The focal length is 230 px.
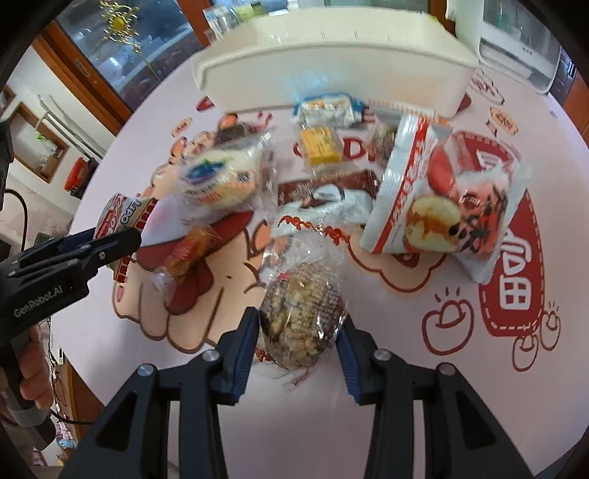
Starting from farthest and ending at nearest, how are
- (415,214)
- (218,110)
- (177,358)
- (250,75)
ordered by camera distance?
(218,110)
(250,75)
(177,358)
(415,214)

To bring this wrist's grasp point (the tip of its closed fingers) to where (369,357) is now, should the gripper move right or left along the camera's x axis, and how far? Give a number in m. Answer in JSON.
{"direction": "right", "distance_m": 0.027}

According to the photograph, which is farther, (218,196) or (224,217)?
(224,217)

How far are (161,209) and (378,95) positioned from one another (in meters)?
0.26

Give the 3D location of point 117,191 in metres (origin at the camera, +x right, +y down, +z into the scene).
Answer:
(-0.278, -0.097, 0.261)

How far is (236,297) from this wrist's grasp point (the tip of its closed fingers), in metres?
0.06

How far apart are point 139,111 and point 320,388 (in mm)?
636

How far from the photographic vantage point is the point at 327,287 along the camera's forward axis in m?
0.10

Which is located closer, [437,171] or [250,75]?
[437,171]

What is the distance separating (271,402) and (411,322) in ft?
0.37

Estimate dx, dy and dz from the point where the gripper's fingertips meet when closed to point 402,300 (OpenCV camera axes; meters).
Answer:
(0.072, -0.004, 0.009)

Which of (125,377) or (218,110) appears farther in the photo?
(218,110)

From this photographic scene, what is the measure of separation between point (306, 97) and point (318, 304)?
21.8cm

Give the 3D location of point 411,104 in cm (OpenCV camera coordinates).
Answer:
(12.2, -15.6, 17.4)

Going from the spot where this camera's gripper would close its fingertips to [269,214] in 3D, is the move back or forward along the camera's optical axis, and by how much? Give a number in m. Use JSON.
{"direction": "forward", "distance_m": 0.051}

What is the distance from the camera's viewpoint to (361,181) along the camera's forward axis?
0.507 feet

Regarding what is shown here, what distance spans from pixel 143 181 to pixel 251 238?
20.4cm

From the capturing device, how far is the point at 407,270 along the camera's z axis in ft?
0.47

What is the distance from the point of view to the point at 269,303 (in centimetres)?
10.7

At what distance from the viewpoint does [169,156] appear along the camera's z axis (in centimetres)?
24.7

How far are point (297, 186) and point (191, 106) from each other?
28.8cm

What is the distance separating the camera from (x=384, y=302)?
0.14m

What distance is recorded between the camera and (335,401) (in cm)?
12.6

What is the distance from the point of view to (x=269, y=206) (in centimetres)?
18.3

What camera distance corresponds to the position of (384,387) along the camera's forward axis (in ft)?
0.20

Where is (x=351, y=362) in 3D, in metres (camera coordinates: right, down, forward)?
(0.022, 0.042, 0.078)

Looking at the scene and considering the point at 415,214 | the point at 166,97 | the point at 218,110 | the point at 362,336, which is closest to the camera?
the point at 362,336
